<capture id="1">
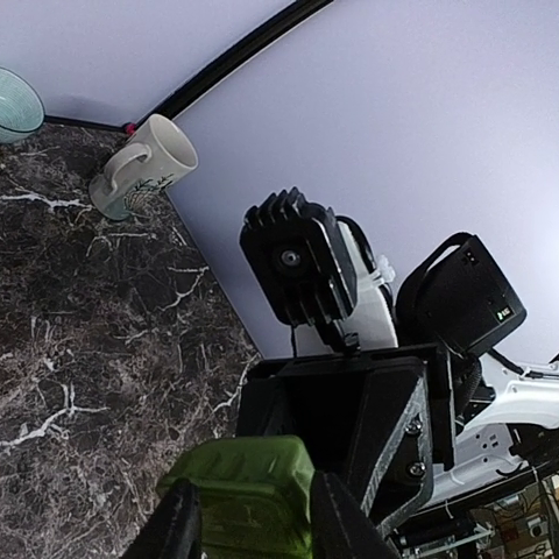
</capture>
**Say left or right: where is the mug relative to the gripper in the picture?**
left

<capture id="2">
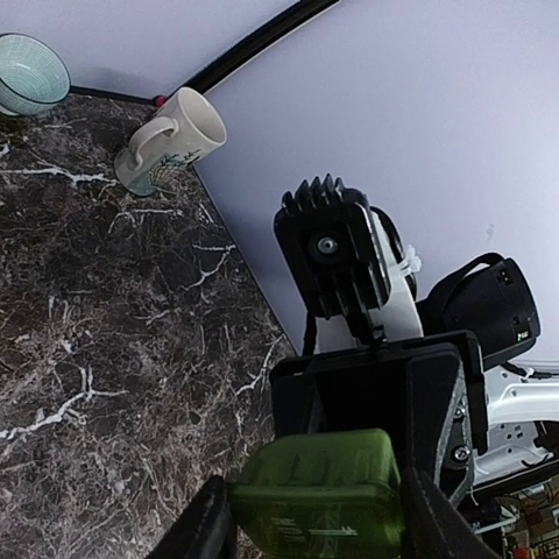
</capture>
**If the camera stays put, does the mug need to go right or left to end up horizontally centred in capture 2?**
right

